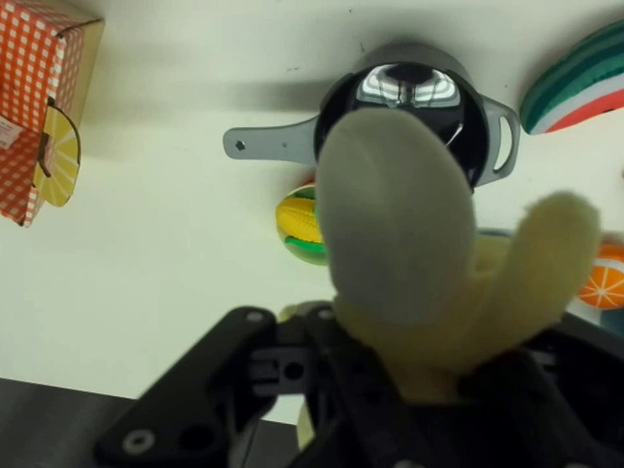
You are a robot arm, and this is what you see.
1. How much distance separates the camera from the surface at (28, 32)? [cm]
Around 39.2 cm
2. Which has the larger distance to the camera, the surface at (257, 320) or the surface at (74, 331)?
The surface at (74, 331)
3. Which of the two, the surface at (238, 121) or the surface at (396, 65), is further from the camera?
The surface at (238, 121)
